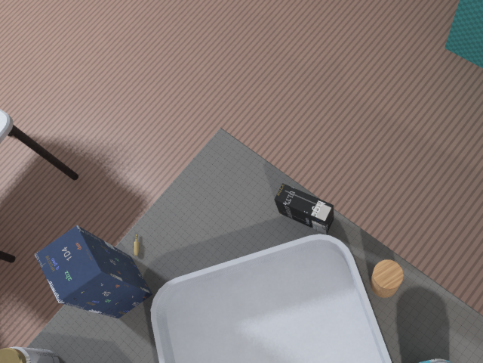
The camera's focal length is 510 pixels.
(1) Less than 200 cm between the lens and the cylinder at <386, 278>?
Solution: yes
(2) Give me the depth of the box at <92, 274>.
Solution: 66.4 cm
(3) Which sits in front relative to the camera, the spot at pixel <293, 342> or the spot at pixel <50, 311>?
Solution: the spot at pixel <293, 342>
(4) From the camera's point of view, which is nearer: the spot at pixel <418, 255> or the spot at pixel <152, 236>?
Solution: the spot at pixel <152, 236>
